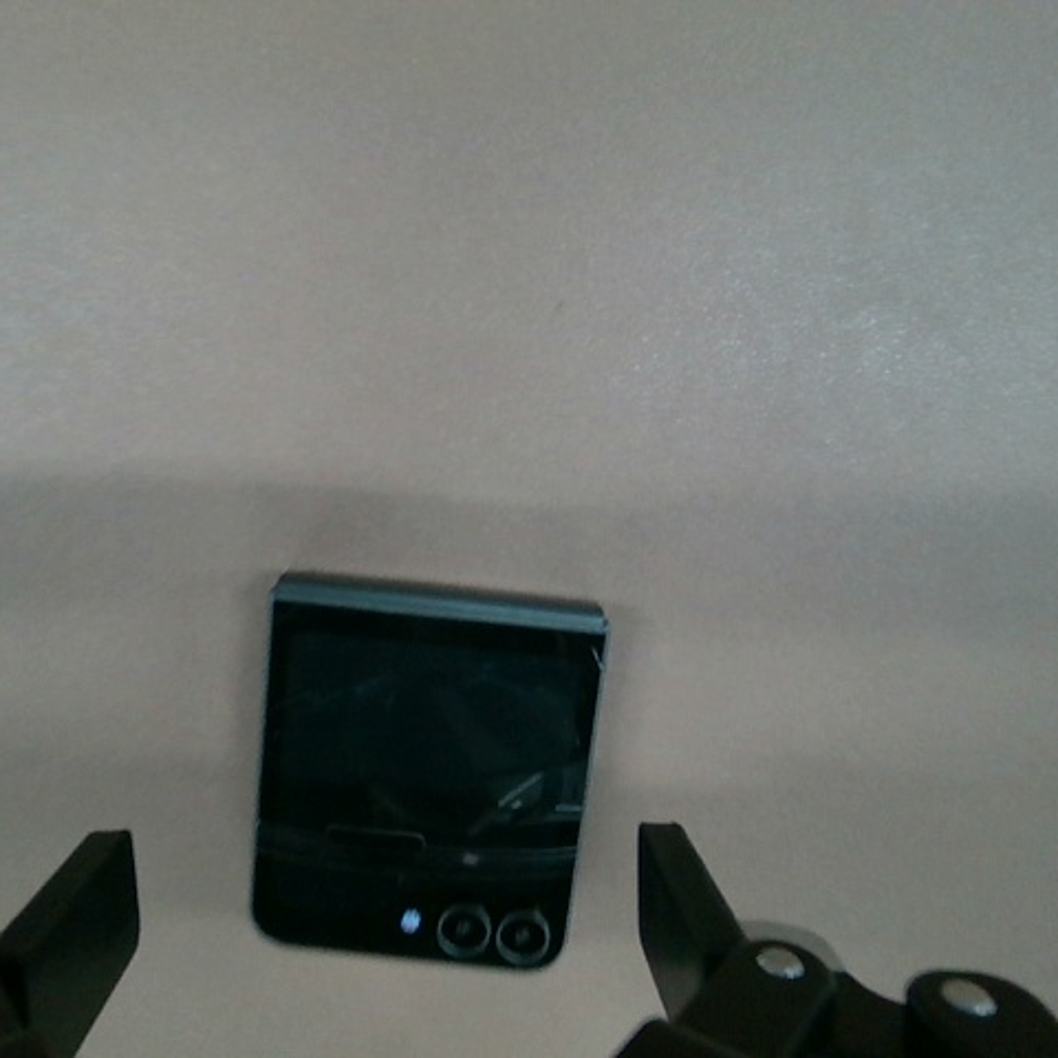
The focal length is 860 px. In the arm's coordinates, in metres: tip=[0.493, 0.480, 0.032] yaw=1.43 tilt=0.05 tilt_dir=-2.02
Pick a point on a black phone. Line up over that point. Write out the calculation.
Black phone: pixel (428, 761)
Where the gripper would land: (399, 789)
Gap right in the image ≈ 0.006 m
Gap up in the image ≈ 0.007 m
Image right, in the arm's axes = (cos(yaw), sin(yaw)) = (cos(1.43), sin(1.43)) = (0.140, 0.990)
Image up, in the arm's axes = (-sin(yaw), cos(yaw)) = (-0.990, 0.140)
Move = gap right * image right + gap up * image up = 0.006 * (0.140, 0.990) + 0.007 * (-0.990, 0.140) = (-0.006, 0.007) m
Target = tip + move = (0.493, 0.480) + (-0.006, 0.007) = (0.487, 0.487) m
Length of the move = sqrt((-0.006)^2 + 0.007^2) = 0.009 m
Lined up before the move (within 0.02 m)? 0.009 < 0.02, so yes
